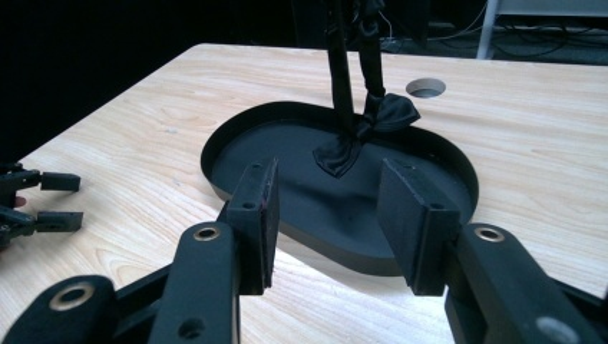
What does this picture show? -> A wrist camera view of black gripper fingers in front of a black oval tray on a light wood table, with a black bow-like item at the tray.
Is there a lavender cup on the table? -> No, there's no lavender cup in view.
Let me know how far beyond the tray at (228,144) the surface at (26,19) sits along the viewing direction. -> approximately 46.4 cm
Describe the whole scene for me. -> A light wood-grain table holds a shallow black tray with rounded ends, and a black bow with straps hangs down at its far side. Two black gripper fingers reach in from the bottom, and part of another black gripper shows at the left edge. Behind the table it's mostly dark, with some cables at the upper right.
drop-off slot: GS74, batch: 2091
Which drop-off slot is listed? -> Slot GS74
